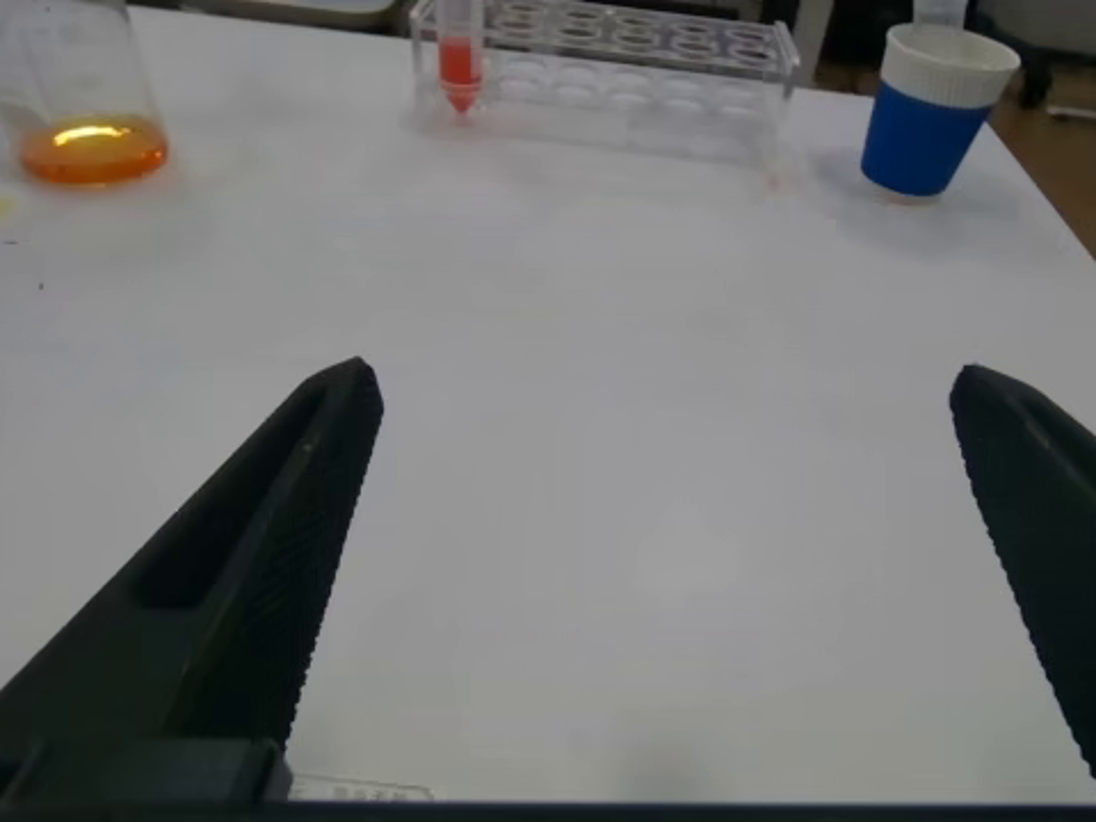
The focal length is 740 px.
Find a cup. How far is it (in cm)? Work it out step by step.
Position in the image: (948, 67)
Opposite edges: (876, 100), (981, 123)
Span in pixels = √((981 − 876)² + (123 − 100)²) = 107 px
Physical span ≈ 6.3 cm
Depth = focal length × physical span ÷ span in pixels = 740 × 6.3 ÷ 107 = 43.6 cm
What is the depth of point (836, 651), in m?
0.251
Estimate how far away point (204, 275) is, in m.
0.365
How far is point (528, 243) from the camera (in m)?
0.415
